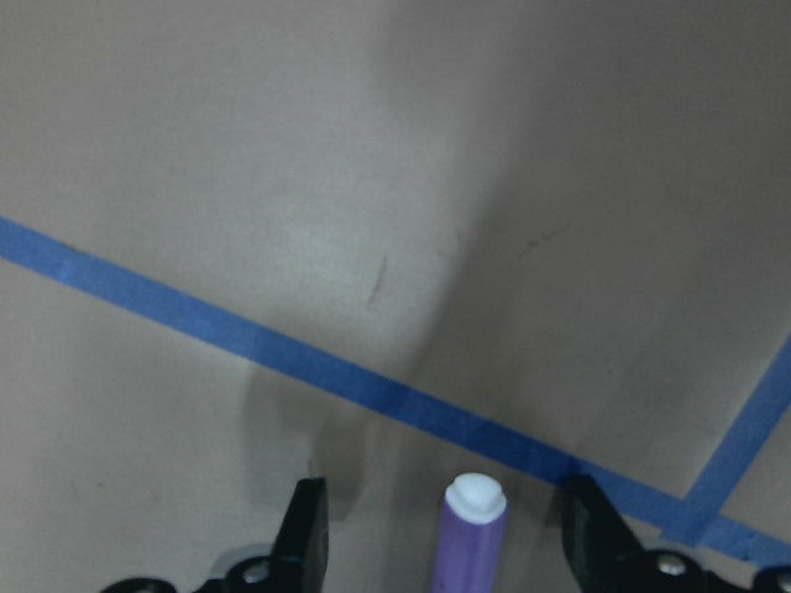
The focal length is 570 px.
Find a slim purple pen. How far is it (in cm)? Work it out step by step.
Pixel: (473, 505)
Endpoints: (439, 531), (502, 539)
Apparent size = sqrt((502 - 439)^2 + (539 - 531)^2) = 64 px
Real size ≈ 1.6 cm
Depth = focal length * real size / apparent size = 570 * 1.6 / 64 = 14.2 cm
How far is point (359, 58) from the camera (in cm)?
12.4
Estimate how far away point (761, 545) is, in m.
0.152
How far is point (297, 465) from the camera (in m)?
0.152
